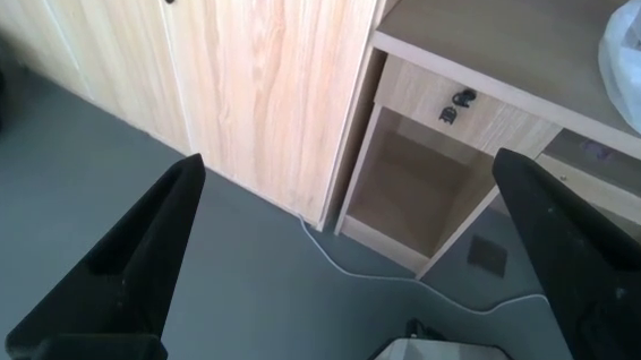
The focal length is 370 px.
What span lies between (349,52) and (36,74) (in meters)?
1.224

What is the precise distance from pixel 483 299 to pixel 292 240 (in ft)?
1.878

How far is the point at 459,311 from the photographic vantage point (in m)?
1.064

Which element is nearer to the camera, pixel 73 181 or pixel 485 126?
pixel 485 126

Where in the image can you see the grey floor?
[246,299]

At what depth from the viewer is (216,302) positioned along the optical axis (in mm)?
960

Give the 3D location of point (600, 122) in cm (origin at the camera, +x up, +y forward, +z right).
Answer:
(8.2, 55.0, 40.0)

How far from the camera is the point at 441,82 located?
0.624 m

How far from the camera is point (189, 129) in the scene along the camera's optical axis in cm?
102.4

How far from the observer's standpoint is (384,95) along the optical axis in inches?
27.42

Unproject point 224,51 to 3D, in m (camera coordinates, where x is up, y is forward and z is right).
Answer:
(0.265, 0.769, -0.200)

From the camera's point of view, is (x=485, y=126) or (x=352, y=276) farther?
(x=352, y=276)

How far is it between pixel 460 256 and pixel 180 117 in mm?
913

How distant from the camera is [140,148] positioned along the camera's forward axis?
1.179 m

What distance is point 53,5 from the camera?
0.919 m

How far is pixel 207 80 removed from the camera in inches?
33.52

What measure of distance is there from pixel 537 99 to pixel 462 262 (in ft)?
2.299

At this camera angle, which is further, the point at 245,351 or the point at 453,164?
the point at 453,164
